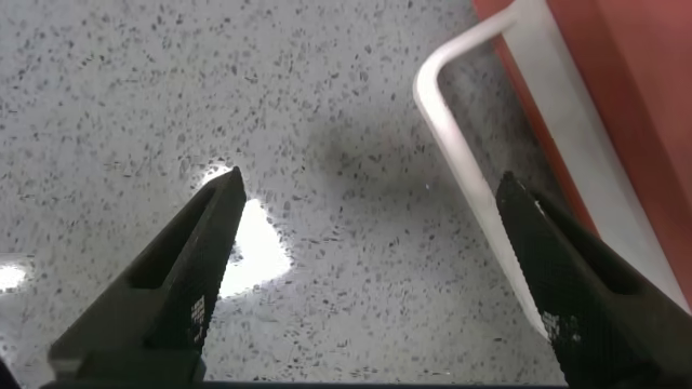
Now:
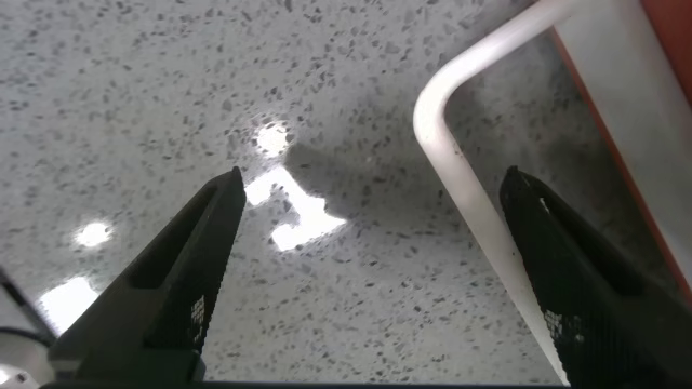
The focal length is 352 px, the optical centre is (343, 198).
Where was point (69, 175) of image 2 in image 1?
[32, 188]
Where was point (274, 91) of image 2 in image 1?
[219, 129]
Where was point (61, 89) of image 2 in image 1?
[39, 116]
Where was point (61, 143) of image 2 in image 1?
[30, 160]
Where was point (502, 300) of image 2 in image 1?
[388, 292]
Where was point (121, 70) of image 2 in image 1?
[96, 106]
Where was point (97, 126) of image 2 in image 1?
[68, 148]
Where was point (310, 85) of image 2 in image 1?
[247, 127]
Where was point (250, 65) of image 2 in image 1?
[202, 109]
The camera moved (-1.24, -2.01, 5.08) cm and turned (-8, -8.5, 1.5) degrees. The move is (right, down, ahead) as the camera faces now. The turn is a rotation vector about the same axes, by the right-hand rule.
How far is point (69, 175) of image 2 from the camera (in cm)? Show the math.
Same point in image 1: (32, 188)
Lens distortion: small
Without the rotation = (32, 188) rotated by (8, 8.5, -1.5) degrees = (111, 149)
Disparity in x = 111 - 69 = 42 px
Pixels from centre = 111 - 343 = -232 px
Depth = (focal length × move right - pixels from centre × move ahead) / disparity = (352 × (-1.24) - (-232) × 5.08) / 42 = (-436.48 - (-1178.56)) / 42 = 742.08 / 42 = 17.7 cm
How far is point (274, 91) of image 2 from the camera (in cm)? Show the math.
Same point in image 1: (219, 129)
Lens distortion: small
Without the rotation = (219, 129) rotated by (8, 8.5, -1.5) degrees = (269, 83)
Disparity in y = 83 - 91 = -8 px, too small to triangulate
Depth by eye ≈ 14.5 cm
